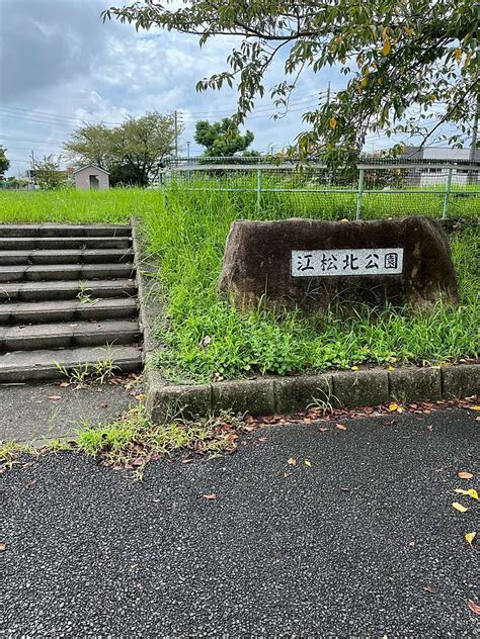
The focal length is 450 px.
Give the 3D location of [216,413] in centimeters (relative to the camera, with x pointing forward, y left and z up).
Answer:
(309, 16, -64)

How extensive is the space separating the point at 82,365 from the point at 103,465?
147cm

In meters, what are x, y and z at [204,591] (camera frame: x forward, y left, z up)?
(1.74, 0.14, -1.05)

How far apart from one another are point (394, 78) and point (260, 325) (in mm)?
2375

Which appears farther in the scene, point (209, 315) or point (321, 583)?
point (209, 315)

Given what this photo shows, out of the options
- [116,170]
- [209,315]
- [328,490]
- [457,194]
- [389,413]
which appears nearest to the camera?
[328,490]

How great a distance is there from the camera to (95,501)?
227 cm

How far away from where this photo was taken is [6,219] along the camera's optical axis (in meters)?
6.73

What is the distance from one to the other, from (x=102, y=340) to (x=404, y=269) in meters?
2.91

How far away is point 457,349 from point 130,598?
9.77 feet

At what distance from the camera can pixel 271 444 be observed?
9.16ft

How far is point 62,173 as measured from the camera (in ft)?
60.6

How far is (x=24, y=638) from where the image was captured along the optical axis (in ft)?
5.10

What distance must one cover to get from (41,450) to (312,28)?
4.57m

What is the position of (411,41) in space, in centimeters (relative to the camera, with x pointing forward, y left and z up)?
(357, -136, 220)

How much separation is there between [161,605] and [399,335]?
2.78 m

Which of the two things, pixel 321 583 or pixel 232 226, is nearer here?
pixel 321 583

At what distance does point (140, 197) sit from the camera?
9.17 m

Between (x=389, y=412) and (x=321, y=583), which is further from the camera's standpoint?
(x=389, y=412)

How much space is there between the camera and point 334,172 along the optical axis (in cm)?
449

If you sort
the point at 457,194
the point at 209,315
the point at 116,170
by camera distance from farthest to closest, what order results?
the point at 116,170 → the point at 457,194 → the point at 209,315

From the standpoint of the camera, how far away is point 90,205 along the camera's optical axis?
8.09 metres

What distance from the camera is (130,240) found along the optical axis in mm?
6227
